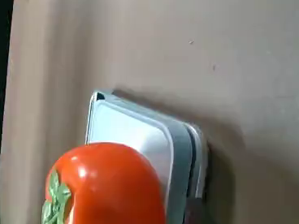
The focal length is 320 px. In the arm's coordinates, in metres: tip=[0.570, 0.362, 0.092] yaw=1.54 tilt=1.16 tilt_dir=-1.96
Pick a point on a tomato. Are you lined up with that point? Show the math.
Tomato: pixel (105, 213)
Spot straight below the gripper: (117, 198)
Error right in the image ≈ -0.003 m
Error up in the image ≈ -0.007 m
Image right, in the arm's axes = (cos(yaw), sin(yaw)) = (cos(1.54), sin(1.54)) = (0.031, 1.000)
Image up, in the arm's axes = (-sin(yaw), cos(yaw)) = (-1.000, 0.031)
Move = error right · image right + error up · image up = -0.003 · (0.031, 1.000) + (-0.007) · (-1.000, 0.031) = (0.007, -0.003) m
New position = tip + move = (0.570, 0.362) + (0.007, -0.003) = (0.577, 0.359) m
Distance to move = √(0.007² + (-0.003)²) = 0.008 m
Lined up (within 0.02 m)? 0.008 < 0.02, so yes
